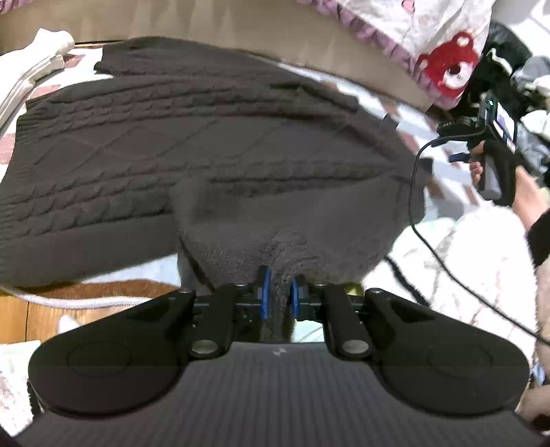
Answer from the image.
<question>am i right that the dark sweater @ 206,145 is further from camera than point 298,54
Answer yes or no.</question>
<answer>No.</answer>
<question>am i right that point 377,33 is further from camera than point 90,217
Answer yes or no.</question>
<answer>Yes.</answer>
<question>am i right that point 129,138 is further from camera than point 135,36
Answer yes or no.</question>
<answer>No.</answer>
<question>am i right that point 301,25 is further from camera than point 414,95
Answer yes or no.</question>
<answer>No.</answer>
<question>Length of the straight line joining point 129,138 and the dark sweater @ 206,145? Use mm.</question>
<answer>About 113 mm apart.</answer>
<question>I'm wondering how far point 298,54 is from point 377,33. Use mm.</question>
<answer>208 mm or so.</answer>
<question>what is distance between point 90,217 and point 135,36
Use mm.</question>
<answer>Estimated: 488 mm.</answer>
